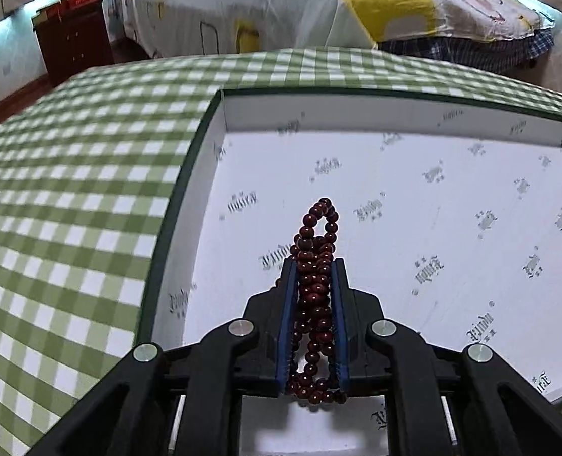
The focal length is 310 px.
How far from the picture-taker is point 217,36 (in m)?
0.585

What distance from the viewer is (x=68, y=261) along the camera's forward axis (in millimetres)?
157

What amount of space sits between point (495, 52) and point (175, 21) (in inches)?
37.62

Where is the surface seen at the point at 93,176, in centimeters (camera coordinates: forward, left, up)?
(20.1, 14.3, 3.4)

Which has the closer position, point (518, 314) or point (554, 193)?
point (518, 314)

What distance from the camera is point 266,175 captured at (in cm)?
19.1

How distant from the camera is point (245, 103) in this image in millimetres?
205

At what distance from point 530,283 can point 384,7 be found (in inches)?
16.18

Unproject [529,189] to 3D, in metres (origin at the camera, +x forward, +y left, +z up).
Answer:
(0.175, -0.183, 0.023)

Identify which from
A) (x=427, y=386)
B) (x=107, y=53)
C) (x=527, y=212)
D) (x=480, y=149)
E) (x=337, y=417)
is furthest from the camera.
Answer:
(x=107, y=53)

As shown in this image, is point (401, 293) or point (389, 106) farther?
point (389, 106)

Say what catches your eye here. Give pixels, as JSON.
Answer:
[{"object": "green-and-white checked cloth", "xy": [44, 189]}]

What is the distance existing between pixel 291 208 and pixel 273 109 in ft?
0.265

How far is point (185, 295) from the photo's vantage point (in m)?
0.141

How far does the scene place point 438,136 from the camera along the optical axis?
21.1 cm

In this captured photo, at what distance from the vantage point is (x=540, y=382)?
0.322ft

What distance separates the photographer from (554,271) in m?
0.134

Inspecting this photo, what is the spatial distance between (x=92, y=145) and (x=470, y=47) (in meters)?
0.752
